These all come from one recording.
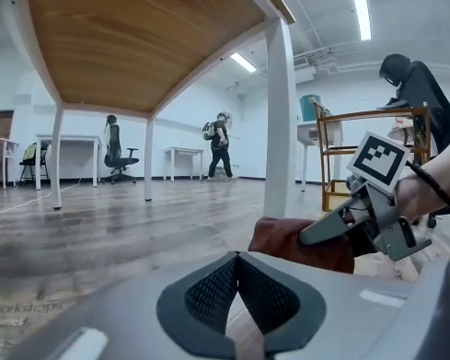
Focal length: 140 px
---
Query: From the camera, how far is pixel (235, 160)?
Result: Roughly 4.77 m
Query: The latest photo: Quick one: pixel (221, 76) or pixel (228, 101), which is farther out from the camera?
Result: Pixel (228, 101)
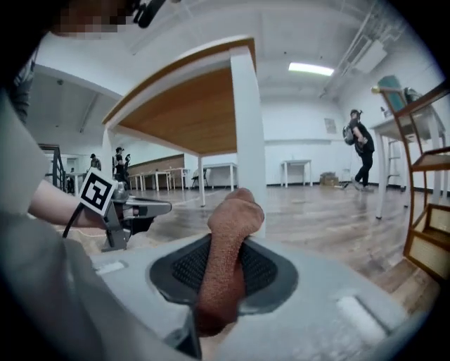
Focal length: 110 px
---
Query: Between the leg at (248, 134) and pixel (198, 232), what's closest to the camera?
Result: The leg at (248, 134)
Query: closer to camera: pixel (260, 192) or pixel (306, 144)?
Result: Pixel (260, 192)
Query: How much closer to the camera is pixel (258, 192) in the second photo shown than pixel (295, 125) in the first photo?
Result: 0.08 m
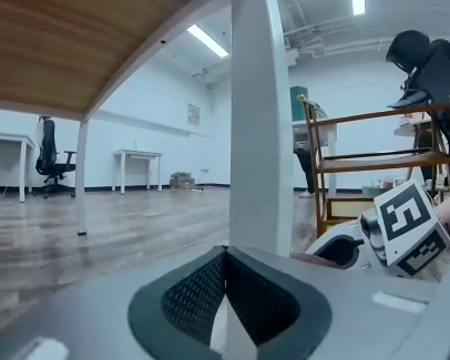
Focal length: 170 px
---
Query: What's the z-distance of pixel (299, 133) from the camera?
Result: Roughly 1.19 m
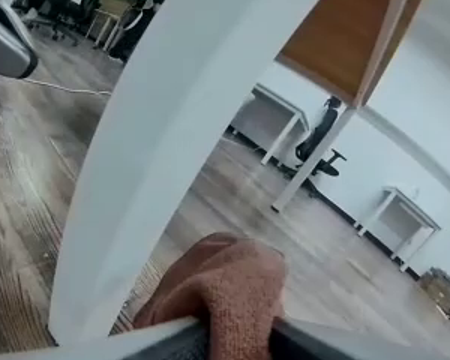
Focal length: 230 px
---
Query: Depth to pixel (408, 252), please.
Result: Roughly 2.50 m
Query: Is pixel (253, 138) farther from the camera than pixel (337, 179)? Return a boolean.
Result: True
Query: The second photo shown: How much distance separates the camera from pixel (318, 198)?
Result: Roughly 1.28 m
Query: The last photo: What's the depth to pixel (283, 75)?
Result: Roughly 3.20 m
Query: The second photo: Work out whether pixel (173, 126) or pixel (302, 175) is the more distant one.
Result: Pixel (302, 175)
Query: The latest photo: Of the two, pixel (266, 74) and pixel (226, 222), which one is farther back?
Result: Pixel (266, 74)
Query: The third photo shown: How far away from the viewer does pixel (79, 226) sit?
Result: Roughly 0.79 m
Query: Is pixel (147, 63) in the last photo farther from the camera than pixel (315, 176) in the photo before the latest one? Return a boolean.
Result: False
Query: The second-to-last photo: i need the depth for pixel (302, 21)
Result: Roughly 2.31 m
